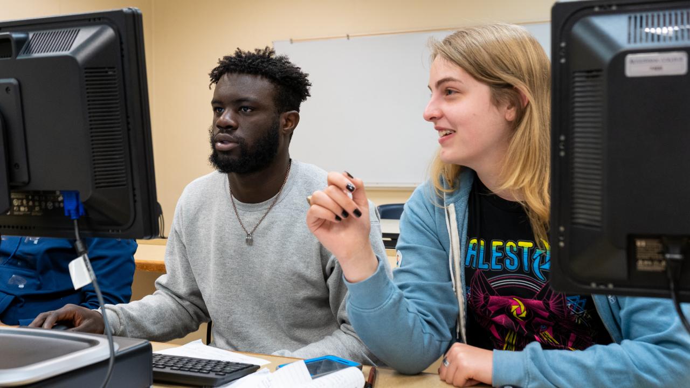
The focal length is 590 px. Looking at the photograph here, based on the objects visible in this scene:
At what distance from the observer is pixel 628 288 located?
27.6 inches

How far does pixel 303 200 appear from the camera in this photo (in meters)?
1.52

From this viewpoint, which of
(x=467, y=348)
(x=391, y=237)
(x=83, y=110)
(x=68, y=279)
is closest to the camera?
(x=83, y=110)

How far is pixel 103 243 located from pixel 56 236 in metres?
0.81

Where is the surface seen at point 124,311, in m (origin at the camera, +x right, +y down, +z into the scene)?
(-0.50, 0.27, 1.35)

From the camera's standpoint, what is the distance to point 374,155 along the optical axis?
4.32 metres

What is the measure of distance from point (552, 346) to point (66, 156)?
91 centimetres

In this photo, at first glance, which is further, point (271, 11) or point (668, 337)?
point (271, 11)

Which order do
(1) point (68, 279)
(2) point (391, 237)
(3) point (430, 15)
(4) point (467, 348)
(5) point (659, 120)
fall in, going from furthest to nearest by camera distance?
(3) point (430, 15) → (2) point (391, 237) → (1) point (68, 279) → (4) point (467, 348) → (5) point (659, 120)

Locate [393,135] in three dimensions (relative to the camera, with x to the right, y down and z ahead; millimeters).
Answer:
(344, -418, 4242)

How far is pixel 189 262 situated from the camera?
5.13 ft

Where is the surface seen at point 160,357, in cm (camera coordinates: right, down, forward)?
(-34, 30, 109)

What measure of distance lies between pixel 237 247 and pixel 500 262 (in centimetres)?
66

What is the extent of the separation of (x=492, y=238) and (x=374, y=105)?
3.16m

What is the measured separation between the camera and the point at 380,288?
1062 mm

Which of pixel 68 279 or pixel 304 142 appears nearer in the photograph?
pixel 68 279

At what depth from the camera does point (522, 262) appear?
1169mm

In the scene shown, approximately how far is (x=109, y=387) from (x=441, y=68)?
84 cm

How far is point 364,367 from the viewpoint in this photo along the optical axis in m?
1.12

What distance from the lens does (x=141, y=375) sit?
0.86 meters

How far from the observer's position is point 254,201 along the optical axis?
1542mm

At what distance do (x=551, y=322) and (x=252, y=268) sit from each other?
72 centimetres
